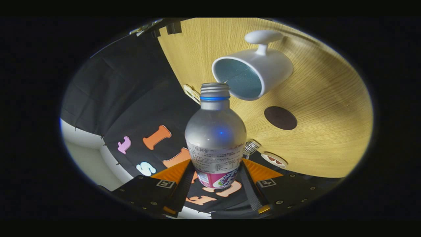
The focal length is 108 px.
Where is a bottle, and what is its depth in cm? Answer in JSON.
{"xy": [215, 137], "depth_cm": 8.8}
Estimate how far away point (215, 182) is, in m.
0.114
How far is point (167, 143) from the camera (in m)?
0.721
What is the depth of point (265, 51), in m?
0.072
